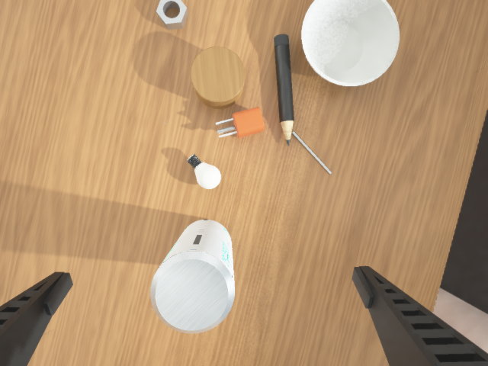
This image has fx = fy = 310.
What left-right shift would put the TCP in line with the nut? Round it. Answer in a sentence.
The lateral offset of the nut from the gripper fingertips is 5 cm to the left.
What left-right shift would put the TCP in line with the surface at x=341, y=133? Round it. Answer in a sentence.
The lateral offset of the surface at x=341, y=133 from the gripper fingertips is 12 cm to the right.
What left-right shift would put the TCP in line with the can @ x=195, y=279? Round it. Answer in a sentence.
The lateral offset of the can @ x=195, y=279 from the gripper fingertips is 2 cm to the left.
